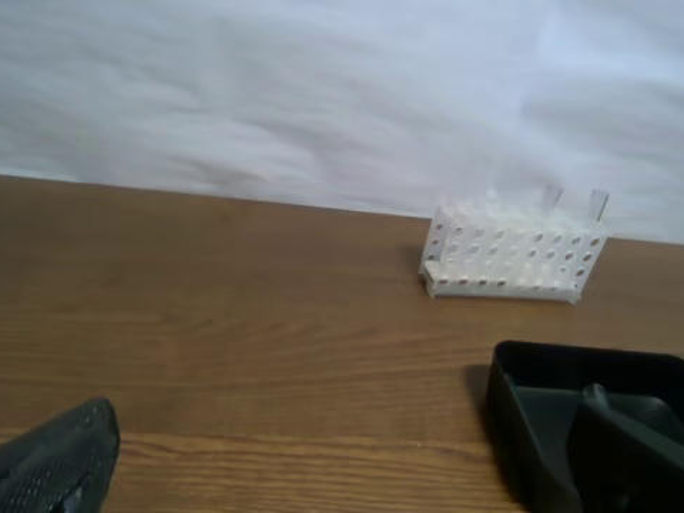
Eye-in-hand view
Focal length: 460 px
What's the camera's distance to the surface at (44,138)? 0.572 m
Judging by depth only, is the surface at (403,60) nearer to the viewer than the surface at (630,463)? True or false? false
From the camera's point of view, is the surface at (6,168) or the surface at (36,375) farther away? the surface at (6,168)
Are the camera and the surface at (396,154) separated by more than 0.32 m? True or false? true
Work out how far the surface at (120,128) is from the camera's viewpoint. 0.572 m
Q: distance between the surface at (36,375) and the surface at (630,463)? 0.372 m
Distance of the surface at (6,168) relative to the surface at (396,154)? 0.507 m
